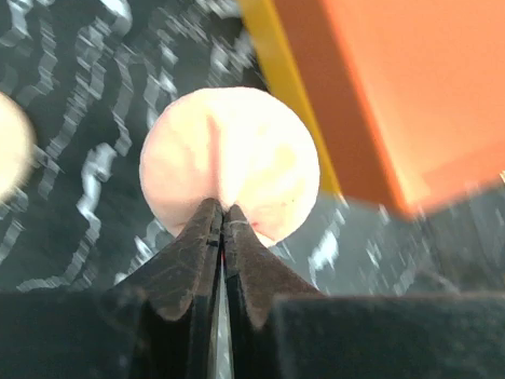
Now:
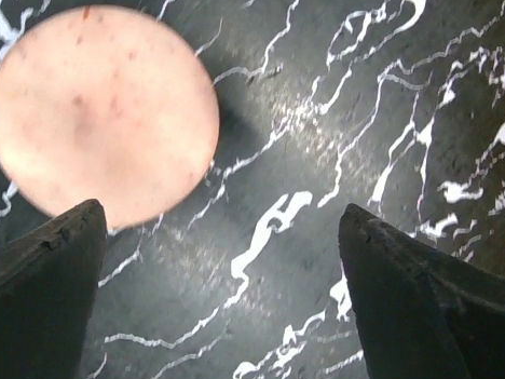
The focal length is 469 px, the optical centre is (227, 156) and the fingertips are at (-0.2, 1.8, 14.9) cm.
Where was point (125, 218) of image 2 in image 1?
out of view
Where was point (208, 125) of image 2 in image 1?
[21, 126]
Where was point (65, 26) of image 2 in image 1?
out of view
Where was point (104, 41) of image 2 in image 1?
out of view
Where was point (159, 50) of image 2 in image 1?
out of view
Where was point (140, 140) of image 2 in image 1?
out of view
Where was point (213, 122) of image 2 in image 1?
[25, 125]
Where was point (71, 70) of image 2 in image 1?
out of view
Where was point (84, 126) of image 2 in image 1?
out of view
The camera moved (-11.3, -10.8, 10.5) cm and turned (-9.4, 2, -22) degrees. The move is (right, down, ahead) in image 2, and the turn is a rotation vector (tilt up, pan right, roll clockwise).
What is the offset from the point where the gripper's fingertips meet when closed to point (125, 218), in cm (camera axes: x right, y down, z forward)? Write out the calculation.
Match in image 1: out of view, so can't triangulate
Depth by eye ≈ 19.2 cm
Right of the camera = (x − centre x) × depth / focal length = (125 − 227) × 19.2 / 469 = -4.2 cm
Down from the camera = (y − centre y) × depth / focal length = (218 − 156) × 19.2 / 469 = 2.5 cm
From the fingertips = (right, down, depth) − fingertips = (-4.2, 2.5, 19.2) − (-0.2, 1.8, 14.9) = (-4.0, 0.7, 4.3) cm
If I closed now, would that point be between the fingertips? no
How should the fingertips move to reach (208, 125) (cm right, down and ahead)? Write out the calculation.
Match in image 1: (21, 126)
Lens distortion: small
Corrected for the turn = (21, 126) rotated by (9.4, -2, 22) degrees = (36, -35)
Parallax in x = 36 − 208 = -172 px
Pixels from centre = 36 − 227 = -191 px
Depth = (focal length × move right − pixels from centre × move ahead) / parallax = (469 × (-11.3) − (-191) × 10.5) / (-172) = (-5299.7 − (-2005.5)) / (-172) = -3294.2 / (-172) = 19.2 cm
Right of the camera = (x − centre x) × depth / focal length = (208 − 227) × 19.2 / 469 = -0.8 cm
Down from the camera = (y − centre y) × depth / focal length = (125 − 156) × 19.2 / 469 = -1.3 cm
From the fingertips = (right, down, depth) − fingertips = (-0.8, -1.3, 19.2) − (-0.2, 1.8, 14.9) = (-0.6, -3.1, 4.3) cm
If I closed now, would that point be between the fingertips? no
